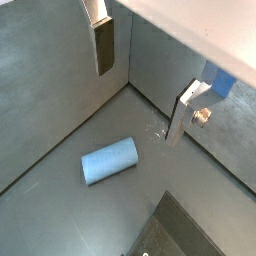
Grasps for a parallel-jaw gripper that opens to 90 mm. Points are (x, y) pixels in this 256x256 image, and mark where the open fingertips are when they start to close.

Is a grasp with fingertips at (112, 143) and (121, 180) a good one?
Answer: Yes

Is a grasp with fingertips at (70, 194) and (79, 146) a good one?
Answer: No

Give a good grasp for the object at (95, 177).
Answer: [[107, 142], [116, 187]]

